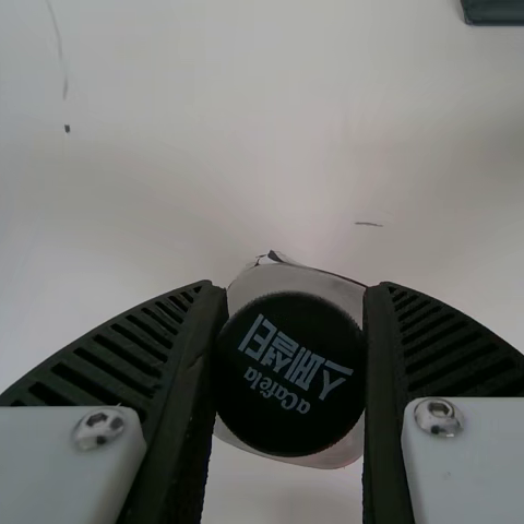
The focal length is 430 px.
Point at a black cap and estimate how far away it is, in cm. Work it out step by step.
Pixel: (288, 365)
Endpoints: (288, 293), (288, 455)
Apparent span = 455 - 293 = 162 px
Actual span ≈ 3.9 cm
Distance from the camera = focal length · actual span / apparent span = 430 · 3.9 / 162 = 10.4 cm
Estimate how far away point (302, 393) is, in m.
0.103
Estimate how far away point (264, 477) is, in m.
0.311
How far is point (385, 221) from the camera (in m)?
0.360
